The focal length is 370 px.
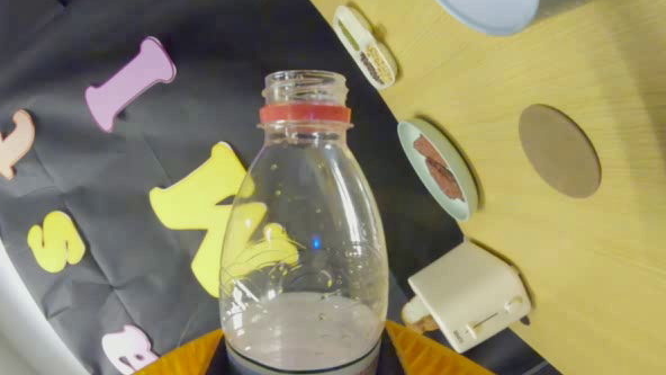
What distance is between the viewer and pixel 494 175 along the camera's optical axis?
0.478 meters

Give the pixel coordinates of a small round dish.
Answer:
(438, 168)

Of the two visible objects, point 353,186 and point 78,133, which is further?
point 78,133

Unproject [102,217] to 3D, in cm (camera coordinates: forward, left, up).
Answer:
(91.0, 65.6, -10.4)

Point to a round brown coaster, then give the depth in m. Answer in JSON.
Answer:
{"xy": [558, 151], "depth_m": 0.300}

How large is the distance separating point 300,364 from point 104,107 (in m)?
1.038

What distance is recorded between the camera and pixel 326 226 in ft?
0.351

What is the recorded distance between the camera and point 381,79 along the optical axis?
606mm

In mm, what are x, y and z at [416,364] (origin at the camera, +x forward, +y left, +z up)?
(106, -29, -66)

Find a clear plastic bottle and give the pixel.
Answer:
[304,282]

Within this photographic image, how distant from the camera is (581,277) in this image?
377mm

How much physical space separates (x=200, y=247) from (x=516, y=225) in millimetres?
718

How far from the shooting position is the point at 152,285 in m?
0.914

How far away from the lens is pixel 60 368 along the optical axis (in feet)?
3.693

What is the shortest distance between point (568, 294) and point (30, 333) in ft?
6.329

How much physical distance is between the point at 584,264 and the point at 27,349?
84.55 inches

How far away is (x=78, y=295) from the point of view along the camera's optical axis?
3.150 ft

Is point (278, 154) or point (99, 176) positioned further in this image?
point (99, 176)

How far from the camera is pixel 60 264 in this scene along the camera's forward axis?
0.958m

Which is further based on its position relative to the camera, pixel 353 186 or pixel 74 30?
pixel 74 30
